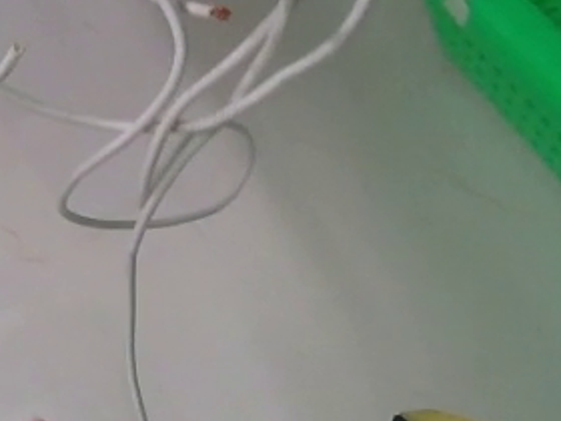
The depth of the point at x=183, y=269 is 28cm.
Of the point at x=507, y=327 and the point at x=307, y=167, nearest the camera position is the point at x=507, y=327.
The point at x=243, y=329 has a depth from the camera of 26cm.
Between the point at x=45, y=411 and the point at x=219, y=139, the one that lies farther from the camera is the point at x=219, y=139.
